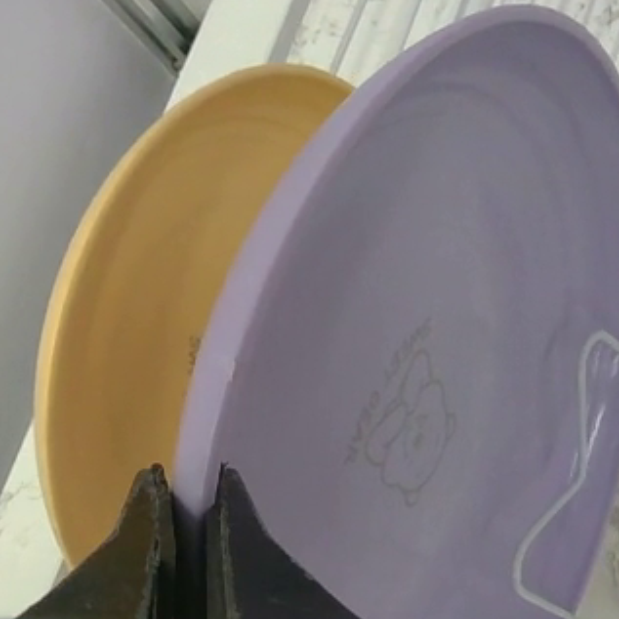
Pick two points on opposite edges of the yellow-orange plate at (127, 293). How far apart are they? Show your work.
True size ≈ 14.0 cm
Edge pixels: (46, 513), (258, 64)
Size in pixels = sqrt((258 - 46)^2 + (513 - 64)^2) = 497 px
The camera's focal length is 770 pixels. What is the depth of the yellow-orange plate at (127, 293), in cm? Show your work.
Distance from the camera = focal length * true size / size in pixels = 770 * 14.0 / 497 = 21.7 cm
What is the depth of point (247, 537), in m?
0.104
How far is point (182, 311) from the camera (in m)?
0.247
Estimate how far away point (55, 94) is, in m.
0.519
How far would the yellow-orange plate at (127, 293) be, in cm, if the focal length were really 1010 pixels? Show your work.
Distance from the camera = focal length * true size / size in pixels = 1010 * 14.0 / 497 = 28.5 cm
